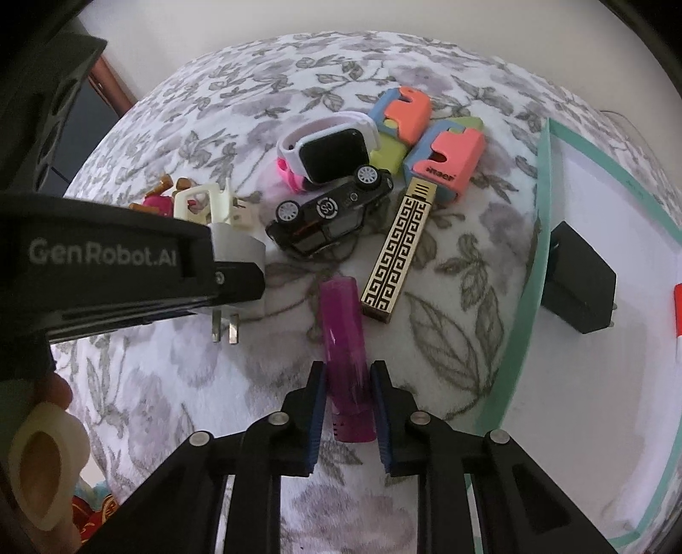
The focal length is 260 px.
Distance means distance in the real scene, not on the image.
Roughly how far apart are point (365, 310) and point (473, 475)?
0.09 m

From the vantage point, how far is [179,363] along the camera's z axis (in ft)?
0.46

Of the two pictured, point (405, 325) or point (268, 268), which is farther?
point (268, 268)

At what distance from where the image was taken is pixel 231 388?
0.429 feet

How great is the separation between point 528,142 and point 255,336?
10.19 inches

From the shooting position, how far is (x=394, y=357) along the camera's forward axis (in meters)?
0.12

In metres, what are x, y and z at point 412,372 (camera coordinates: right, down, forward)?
(0.033, 0.036, 0.122)

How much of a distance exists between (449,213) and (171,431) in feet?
0.73

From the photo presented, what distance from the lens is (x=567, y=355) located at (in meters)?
0.11

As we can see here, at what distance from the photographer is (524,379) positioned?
10.9 cm

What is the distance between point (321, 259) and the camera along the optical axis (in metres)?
0.15

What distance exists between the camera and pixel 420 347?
4.90 inches

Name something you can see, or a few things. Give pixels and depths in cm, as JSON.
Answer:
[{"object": "purple lighter", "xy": [348, 354], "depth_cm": 11.7}]

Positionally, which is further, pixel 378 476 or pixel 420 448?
pixel 378 476

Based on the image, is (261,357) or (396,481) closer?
(396,481)

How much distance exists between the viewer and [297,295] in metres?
0.14

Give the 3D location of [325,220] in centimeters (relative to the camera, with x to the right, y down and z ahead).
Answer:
(-0.9, -3.7, 12.0)

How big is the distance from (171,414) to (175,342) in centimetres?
4.8
